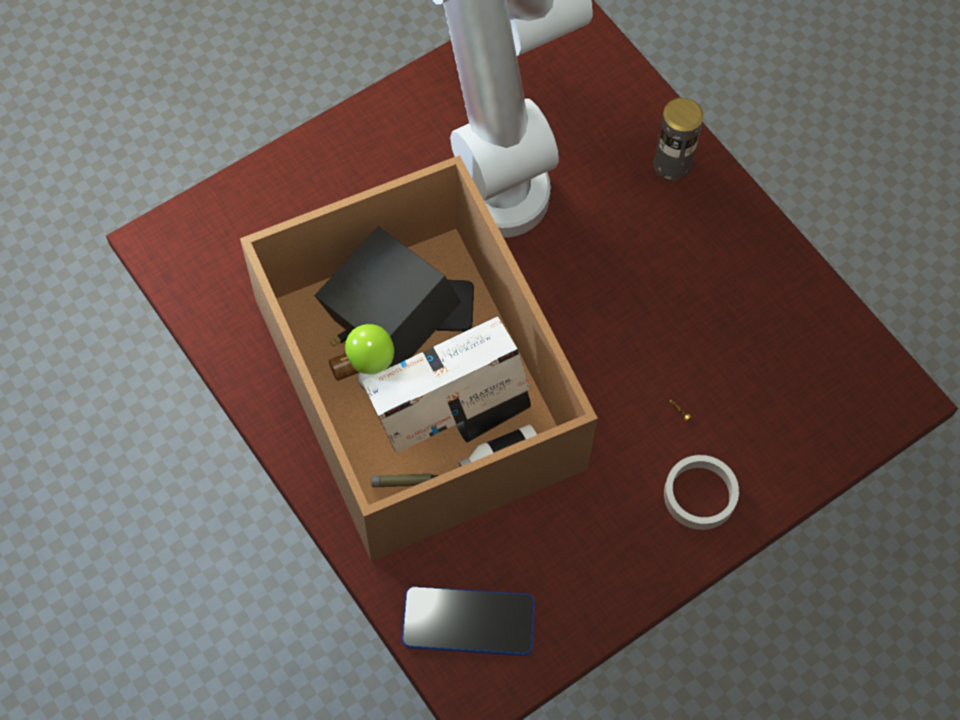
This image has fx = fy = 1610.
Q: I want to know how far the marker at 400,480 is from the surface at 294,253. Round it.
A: about 0.3 m
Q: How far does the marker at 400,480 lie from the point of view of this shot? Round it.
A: about 2.0 m
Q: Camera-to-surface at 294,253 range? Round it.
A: about 2.1 m
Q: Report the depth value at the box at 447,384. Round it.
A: about 1.9 m
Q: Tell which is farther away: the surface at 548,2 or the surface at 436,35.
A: the surface at 436,35
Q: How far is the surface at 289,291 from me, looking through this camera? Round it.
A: about 2.2 m
